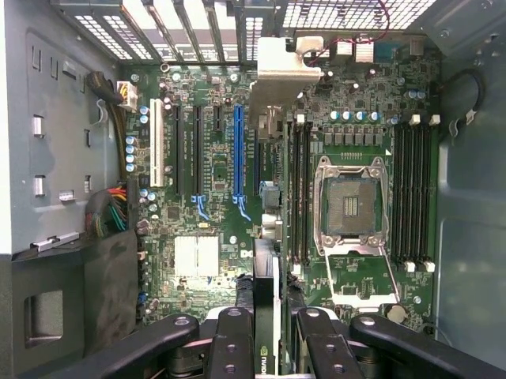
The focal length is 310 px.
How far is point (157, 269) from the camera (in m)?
0.322
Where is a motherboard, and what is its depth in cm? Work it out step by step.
Position in the image: (214, 236)
Endpoints: (141, 189), (435, 189)
Apparent size = 435 − 141 = 294 px
Real size ≈ 30.2 cm
Depth = focal length × real size / apparent size = 310 × 30.2 / 294 = 31.8 cm
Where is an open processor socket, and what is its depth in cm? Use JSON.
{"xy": [348, 204], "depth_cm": 32.0}
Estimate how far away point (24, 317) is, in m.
0.182
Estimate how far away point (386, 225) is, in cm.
32.1
